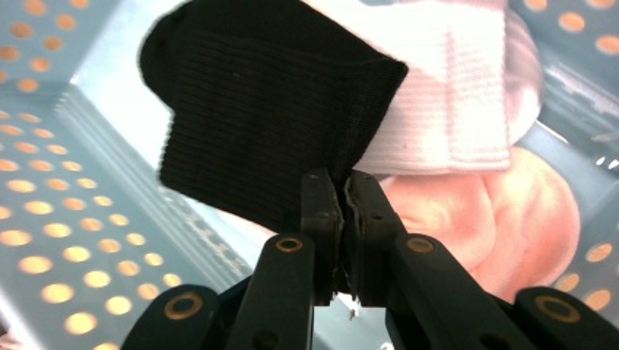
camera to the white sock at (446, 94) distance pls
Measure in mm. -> 129 mm.
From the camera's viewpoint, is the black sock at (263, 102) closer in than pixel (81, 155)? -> Yes.
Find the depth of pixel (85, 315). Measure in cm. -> 12.5 cm.
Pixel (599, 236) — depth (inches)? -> 5.0 in.
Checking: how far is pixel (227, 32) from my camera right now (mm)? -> 142 mm.
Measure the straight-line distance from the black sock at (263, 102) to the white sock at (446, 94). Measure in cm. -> 7.6 cm.
